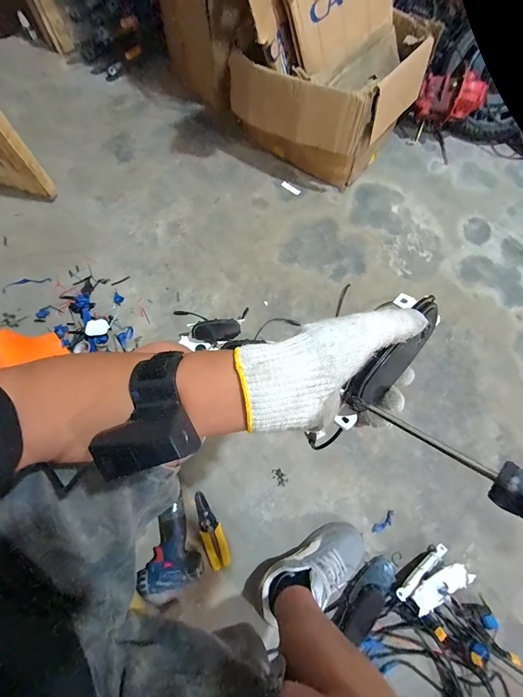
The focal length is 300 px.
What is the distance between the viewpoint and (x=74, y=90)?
3.711 ft

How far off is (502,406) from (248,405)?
34.71 inches

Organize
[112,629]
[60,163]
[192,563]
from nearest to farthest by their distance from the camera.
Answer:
[112,629] < [192,563] < [60,163]

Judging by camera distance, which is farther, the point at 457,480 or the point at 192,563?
the point at 457,480

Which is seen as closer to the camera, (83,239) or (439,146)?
(83,239)

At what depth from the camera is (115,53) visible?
1103 millimetres

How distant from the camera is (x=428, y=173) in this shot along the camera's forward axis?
1.096m

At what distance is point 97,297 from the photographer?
2.829 ft

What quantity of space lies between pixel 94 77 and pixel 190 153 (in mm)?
491

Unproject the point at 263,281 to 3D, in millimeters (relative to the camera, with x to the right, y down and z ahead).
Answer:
(4, -191, 871)

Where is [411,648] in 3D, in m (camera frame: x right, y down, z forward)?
(0.321, 0.643, 0.653)

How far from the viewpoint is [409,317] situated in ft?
0.788

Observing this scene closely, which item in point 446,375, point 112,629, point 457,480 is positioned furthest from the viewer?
point 446,375

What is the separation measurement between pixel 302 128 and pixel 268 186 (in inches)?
7.60

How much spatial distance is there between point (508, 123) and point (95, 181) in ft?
4.880

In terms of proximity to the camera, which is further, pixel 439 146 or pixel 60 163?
pixel 60 163

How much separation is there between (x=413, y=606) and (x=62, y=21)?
1971mm

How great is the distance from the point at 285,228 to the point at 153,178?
0.549 metres

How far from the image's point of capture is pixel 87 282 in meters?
0.871

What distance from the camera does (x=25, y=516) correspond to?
0.935ft

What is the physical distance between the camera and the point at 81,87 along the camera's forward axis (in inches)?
44.53

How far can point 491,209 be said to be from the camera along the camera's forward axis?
1045mm

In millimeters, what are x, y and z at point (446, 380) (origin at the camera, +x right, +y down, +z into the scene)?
(512, 88, 851)
